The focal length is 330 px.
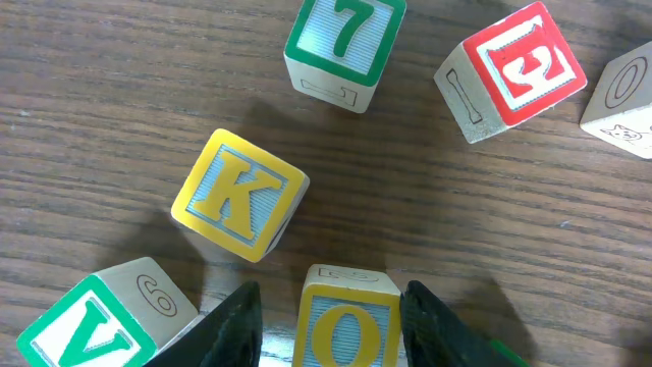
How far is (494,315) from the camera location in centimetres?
12.4

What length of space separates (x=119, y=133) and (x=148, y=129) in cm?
1.1

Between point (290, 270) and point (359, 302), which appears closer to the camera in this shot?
point (359, 302)

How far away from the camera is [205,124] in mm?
128

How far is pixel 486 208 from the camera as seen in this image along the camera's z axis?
127mm

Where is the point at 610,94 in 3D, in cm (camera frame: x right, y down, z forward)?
(10.2, -3.2, 11.8)

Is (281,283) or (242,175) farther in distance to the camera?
(281,283)

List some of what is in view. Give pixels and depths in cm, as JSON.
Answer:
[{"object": "red cube", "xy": [514, 70], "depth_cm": 9.8}]

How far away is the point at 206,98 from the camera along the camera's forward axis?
12.9cm

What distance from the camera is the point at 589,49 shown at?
130 mm

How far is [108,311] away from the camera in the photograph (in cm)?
9.4

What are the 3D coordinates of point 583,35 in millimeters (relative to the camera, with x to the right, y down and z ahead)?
(101, -59, 130)

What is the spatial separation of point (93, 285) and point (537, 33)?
0.151 m

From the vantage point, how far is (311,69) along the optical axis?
0.102 meters

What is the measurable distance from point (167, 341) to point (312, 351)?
45 millimetres

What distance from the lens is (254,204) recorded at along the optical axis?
96mm

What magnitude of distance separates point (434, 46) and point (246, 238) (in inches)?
4.01
